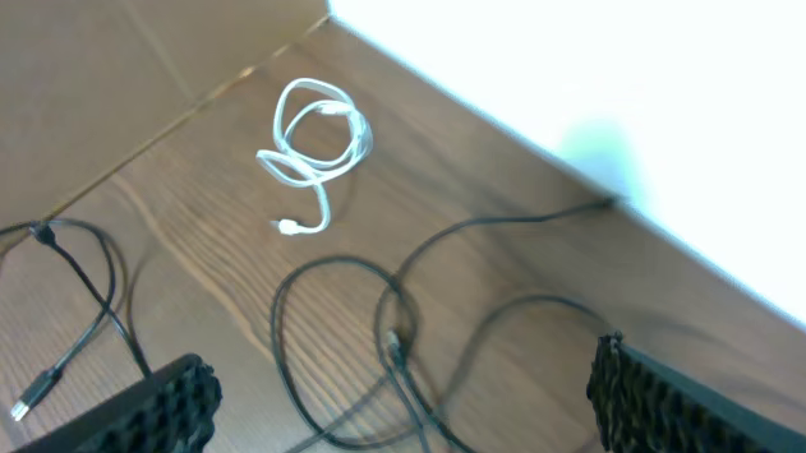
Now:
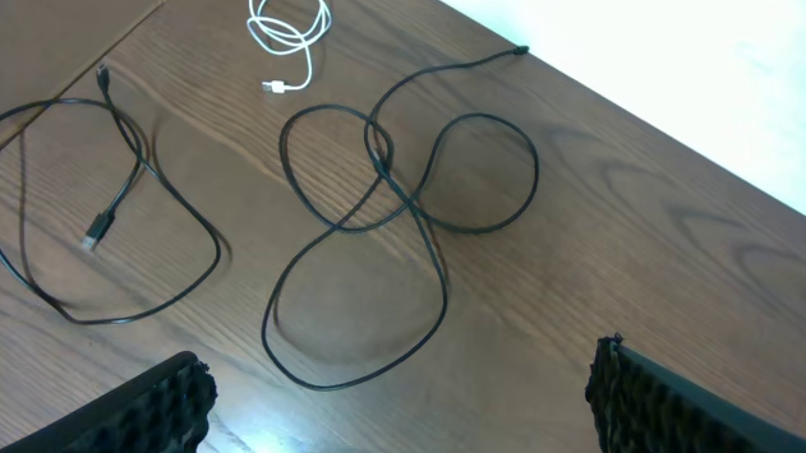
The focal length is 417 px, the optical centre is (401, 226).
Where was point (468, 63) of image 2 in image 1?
[538, 215]
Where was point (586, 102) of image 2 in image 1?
[704, 283]
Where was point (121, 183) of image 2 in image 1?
[84, 330]
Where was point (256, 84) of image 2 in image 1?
[265, 220]
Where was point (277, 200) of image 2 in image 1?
[257, 382]
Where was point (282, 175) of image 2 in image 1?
[269, 345]
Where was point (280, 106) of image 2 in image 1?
[287, 251]
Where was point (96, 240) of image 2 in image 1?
[29, 407]
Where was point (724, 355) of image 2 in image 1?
out of view
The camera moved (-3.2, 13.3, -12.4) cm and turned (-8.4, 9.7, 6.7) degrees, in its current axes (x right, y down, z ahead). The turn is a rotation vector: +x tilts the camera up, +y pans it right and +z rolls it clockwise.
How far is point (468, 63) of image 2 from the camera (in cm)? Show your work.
Match in image 1: (538, 215)
Lens distortion: small
With the camera's turn undone = (538, 215) rotated by (8.4, -9.7, -6.7) degrees = (459, 143)
Disparity in y = 143 - 63 = 80 px
Pixels from centre = 143 - 226 = -83 px
Depth = (focal length * move down - pixels from centre * move ahead) / disparity = (417 * 13.3 - (-83) * (-12.4)) / 80 = (5546.1 - 1029.2) / 80 = 4516.9 / 80 = 56.5 cm
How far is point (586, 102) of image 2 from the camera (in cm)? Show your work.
Match in image 1: (704, 283)
Lens distortion: small
With the camera's turn undone = (704, 283) rotated by (8.4, -9.7, -6.7) degrees = (607, 191)
Disparity in y = 191 - 102 = 89 px
Pixels from centre = 191 - 226 = -35 px
Depth = (focal length * move down - pixels from centre * move ahead) / disparity = (417 * 13.3 - (-35) * (-12.4)) / 89 = (5546.1 - 434) / 89 = 5112.1 / 89 = 57.4 cm
